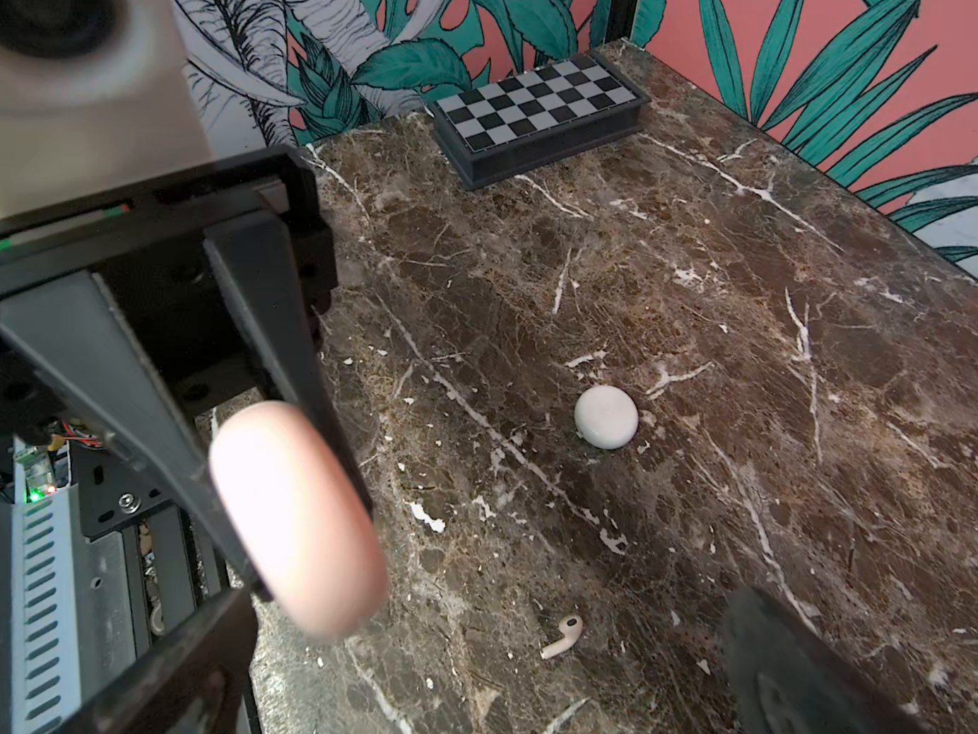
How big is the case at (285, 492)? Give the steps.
Actual size ≈ 4.8 cm
Edge pixels: (240, 410), (358, 626)
Apparent size = √((358 - 240)² + (626 - 410)²) = 246 px
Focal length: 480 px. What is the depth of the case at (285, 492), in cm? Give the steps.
Distance from the camera = focal length × actual size / apparent size = 480 × 4.8 / 246 = 9.4 cm
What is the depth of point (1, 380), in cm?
12.0
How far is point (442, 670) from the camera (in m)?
0.302
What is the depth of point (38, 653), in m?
0.305
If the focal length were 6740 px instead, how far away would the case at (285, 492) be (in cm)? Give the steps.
Distance from the camera = focal length × actual size / apparent size = 6740 × 4.8 / 246 = 131.5 cm
